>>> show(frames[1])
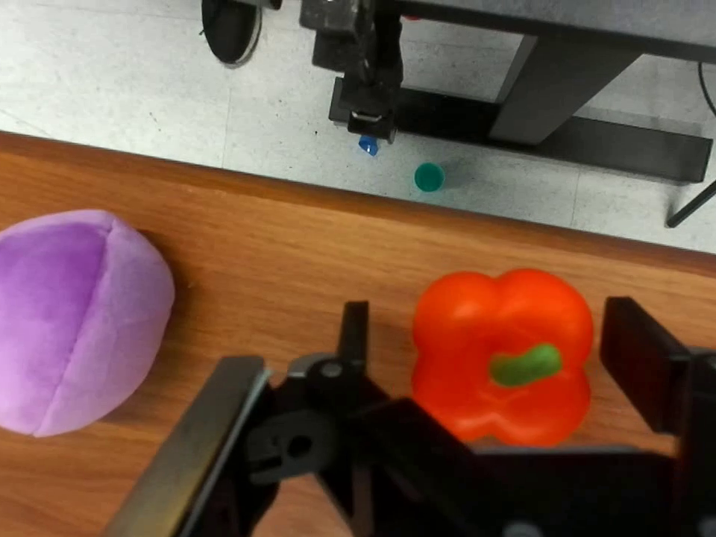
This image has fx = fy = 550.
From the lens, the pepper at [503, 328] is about 150 millimeters away.
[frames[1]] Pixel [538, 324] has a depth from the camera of 148 millimeters.
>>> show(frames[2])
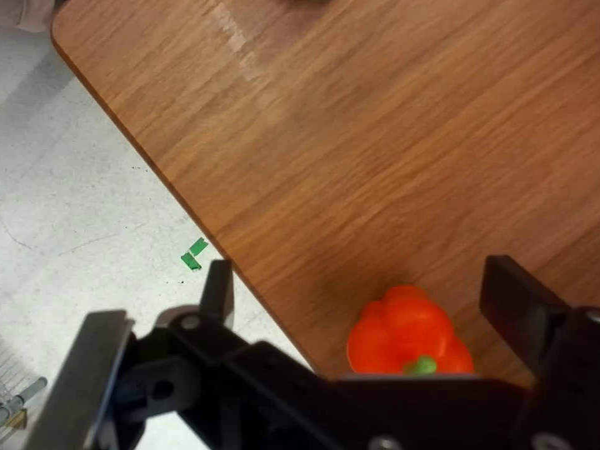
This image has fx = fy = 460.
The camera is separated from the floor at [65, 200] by 1041 millimeters.
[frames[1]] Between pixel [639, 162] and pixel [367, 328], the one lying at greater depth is pixel [639, 162].
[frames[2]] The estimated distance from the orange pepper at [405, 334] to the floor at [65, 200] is 1037 millimeters.
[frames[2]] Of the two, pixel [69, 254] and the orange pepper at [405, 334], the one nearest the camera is the orange pepper at [405, 334].
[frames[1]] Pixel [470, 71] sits 891 millimeters from the camera.
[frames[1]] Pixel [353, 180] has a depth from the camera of 939 millimeters.
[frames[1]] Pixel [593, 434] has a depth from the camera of 181 millimeters.
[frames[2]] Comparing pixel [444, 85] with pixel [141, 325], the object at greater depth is pixel [141, 325].
